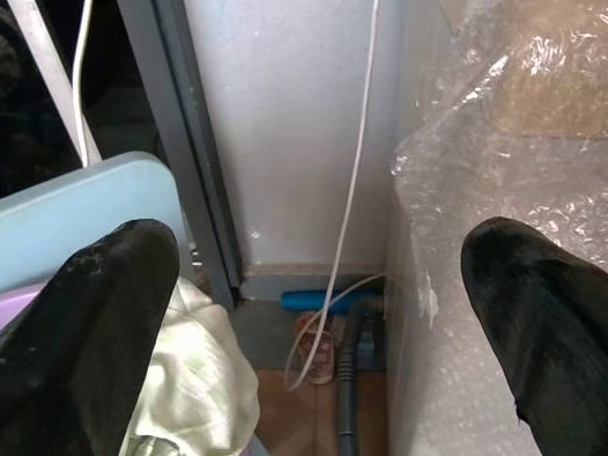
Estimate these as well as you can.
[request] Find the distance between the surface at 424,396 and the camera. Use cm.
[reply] Around 37.7 cm.
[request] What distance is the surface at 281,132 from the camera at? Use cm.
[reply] Around 84.2 cm.
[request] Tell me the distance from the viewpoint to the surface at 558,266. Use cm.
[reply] Around 7.6 cm.
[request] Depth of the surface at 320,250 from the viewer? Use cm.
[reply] Around 101.0 cm.
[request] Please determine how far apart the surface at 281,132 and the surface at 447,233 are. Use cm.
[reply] Around 60.2 cm.
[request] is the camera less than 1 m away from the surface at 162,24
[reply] Yes.
